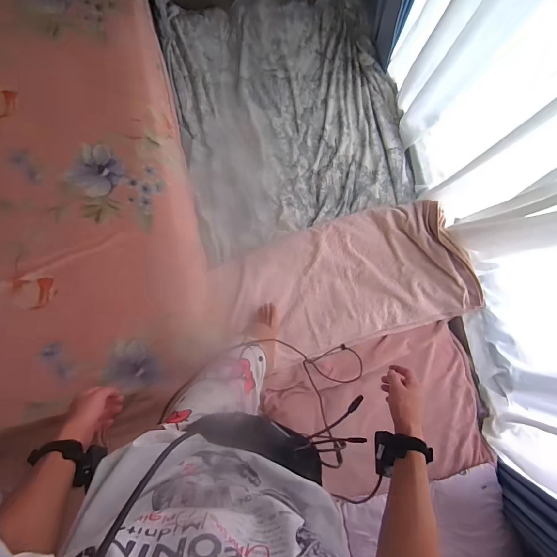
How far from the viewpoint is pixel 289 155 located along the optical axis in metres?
1.553

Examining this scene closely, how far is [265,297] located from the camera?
4.623 ft

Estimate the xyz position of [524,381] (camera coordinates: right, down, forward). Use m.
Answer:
(0.979, 0.409, 1.362)

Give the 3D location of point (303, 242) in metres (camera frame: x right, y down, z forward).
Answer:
(0.109, -0.147, 1.483)

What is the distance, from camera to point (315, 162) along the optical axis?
5.151 feet

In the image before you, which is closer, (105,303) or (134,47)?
(105,303)

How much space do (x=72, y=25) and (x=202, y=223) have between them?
708mm

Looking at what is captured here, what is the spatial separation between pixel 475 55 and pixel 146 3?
3.529 feet

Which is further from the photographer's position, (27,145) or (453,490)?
(453,490)

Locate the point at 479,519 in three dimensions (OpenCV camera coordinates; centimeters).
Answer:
(77.7, 92.6, 131.7)

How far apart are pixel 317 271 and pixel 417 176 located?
633 millimetres

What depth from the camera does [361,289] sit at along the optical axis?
56.84 inches

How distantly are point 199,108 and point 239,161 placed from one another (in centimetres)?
29.9

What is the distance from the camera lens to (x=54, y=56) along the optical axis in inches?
44.30

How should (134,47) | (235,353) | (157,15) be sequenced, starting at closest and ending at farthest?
1. (235,353)
2. (134,47)
3. (157,15)

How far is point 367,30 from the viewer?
1.619 metres

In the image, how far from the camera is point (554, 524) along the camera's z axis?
3.612ft

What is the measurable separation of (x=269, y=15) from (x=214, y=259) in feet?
3.683

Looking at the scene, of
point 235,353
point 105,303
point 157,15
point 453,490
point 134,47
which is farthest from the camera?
point 157,15

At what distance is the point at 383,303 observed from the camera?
1446mm

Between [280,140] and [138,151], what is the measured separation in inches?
26.51

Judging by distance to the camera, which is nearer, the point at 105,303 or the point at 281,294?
the point at 105,303

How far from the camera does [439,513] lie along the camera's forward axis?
4.616ft
